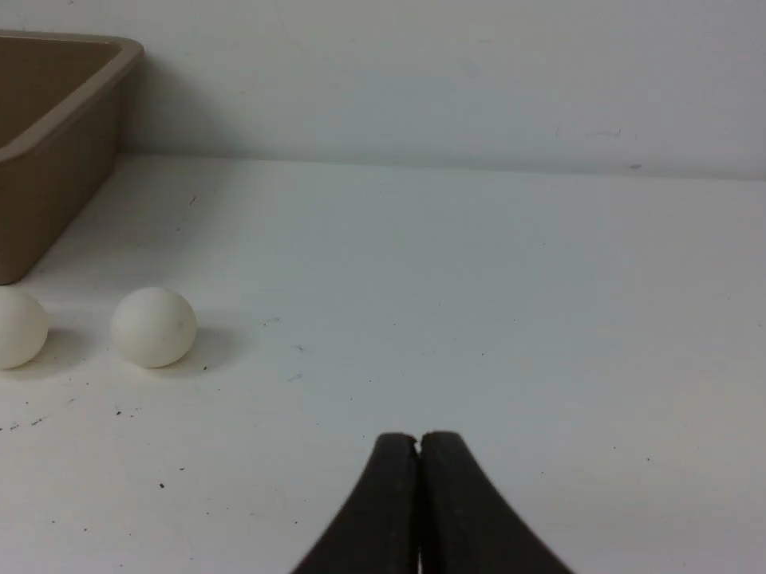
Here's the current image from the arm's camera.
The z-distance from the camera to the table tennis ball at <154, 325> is 0.35 m.
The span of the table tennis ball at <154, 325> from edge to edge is 0.04 m.
